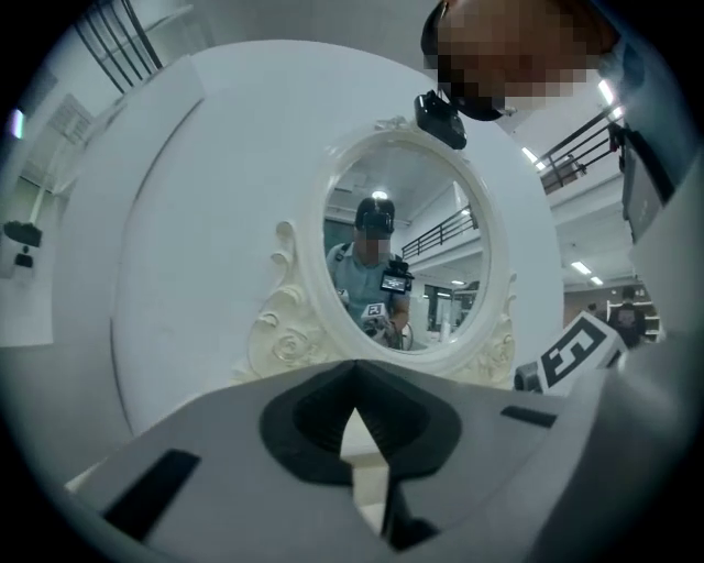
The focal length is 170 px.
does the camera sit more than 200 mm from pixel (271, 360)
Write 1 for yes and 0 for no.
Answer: 1
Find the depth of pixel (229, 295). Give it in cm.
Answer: I'd estimate 30.7 cm.
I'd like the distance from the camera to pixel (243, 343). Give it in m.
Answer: Somewhere near 0.299 m.
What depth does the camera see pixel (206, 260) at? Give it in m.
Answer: It's about 0.308 m away.
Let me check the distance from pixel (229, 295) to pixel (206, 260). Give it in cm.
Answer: 10.8 cm
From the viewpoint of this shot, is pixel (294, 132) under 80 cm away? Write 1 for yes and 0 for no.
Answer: 1
